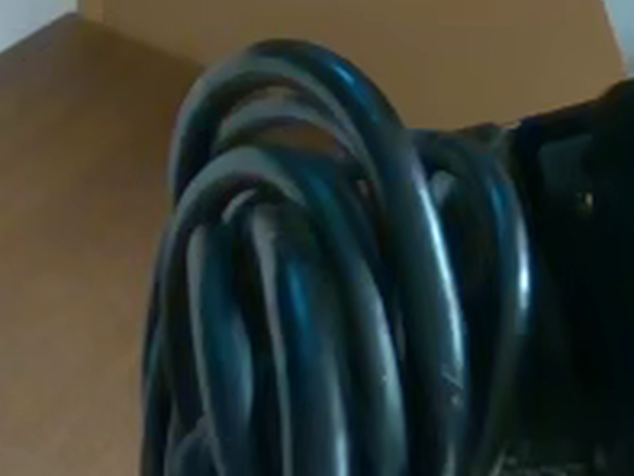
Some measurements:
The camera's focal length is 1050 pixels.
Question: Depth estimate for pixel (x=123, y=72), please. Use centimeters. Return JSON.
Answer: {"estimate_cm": 94.2}

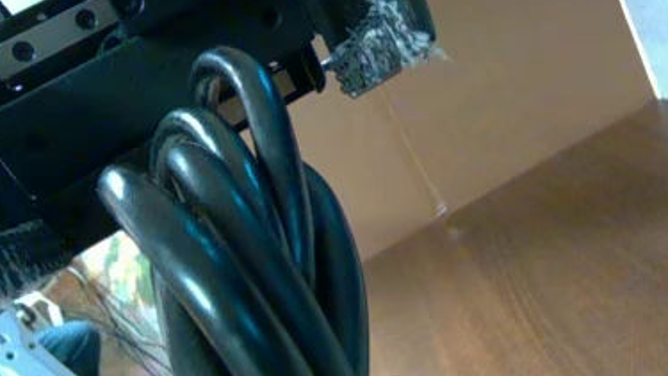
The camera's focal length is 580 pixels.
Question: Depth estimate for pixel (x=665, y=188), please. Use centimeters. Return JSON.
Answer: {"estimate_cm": 75.3}

